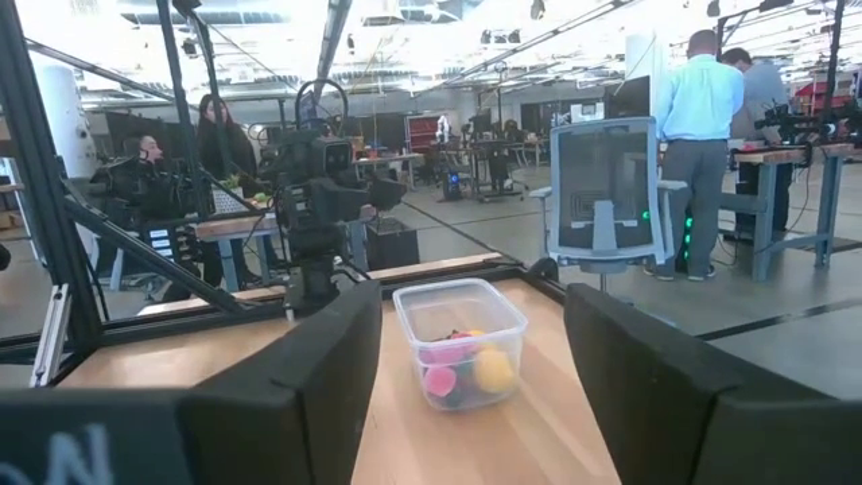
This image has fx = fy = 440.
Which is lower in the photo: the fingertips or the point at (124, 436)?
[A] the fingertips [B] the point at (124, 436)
B
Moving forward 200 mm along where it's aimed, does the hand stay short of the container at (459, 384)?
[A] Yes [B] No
A
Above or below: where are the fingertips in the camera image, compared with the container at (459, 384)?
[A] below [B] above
B
